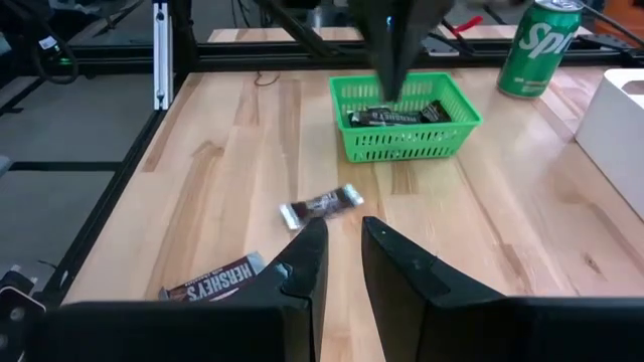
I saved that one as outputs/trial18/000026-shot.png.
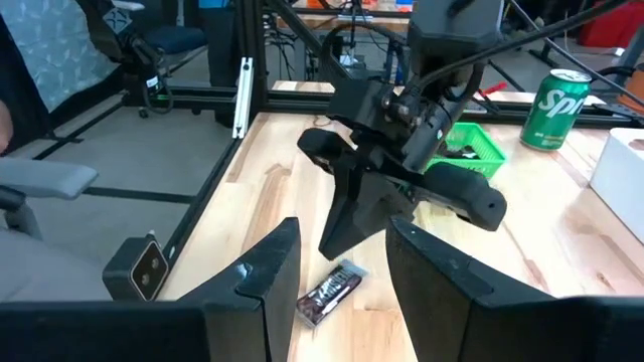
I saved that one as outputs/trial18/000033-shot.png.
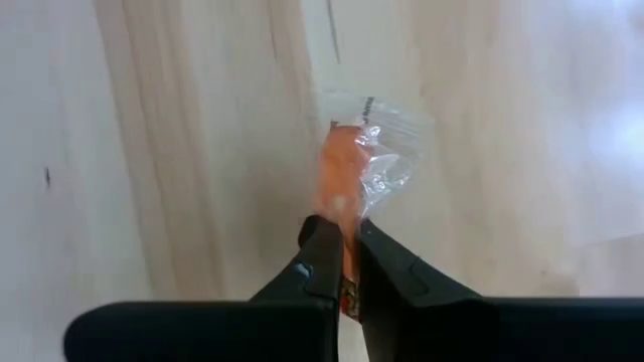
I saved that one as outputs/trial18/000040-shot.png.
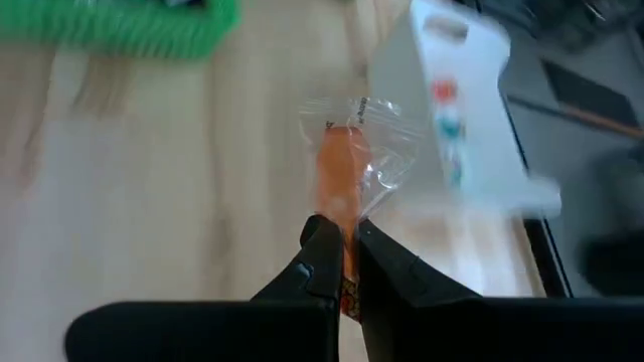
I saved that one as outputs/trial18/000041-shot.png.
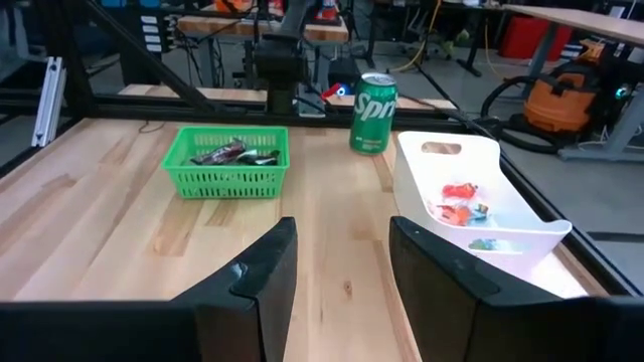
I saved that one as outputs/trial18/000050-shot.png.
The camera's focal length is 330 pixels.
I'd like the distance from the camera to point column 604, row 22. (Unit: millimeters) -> 2333 mm.
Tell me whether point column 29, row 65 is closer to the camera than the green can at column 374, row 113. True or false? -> False.
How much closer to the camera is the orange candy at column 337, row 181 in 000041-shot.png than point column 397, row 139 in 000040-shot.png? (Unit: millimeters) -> 20 mm.
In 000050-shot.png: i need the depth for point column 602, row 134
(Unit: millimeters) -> 2500 mm.
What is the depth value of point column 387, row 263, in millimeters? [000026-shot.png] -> 80 mm.
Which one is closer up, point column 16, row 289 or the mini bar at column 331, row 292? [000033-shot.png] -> The mini bar at column 331, row 292.
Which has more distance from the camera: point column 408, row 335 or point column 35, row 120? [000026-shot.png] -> Point column 35, row 120.
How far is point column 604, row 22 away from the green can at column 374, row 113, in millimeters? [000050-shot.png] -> 2870 mm.
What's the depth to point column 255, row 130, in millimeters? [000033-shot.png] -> 588 mm.
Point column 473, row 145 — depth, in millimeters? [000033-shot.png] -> 491 mm.
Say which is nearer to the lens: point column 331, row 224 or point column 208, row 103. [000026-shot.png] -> Point column 331, row 224.
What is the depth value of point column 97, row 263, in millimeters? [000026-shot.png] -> 285 mm.
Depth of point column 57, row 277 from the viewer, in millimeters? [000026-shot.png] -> 274 mm.
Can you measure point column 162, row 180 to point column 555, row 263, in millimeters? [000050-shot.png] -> 501 mm.
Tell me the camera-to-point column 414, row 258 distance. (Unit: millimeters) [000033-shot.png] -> 84 mm.
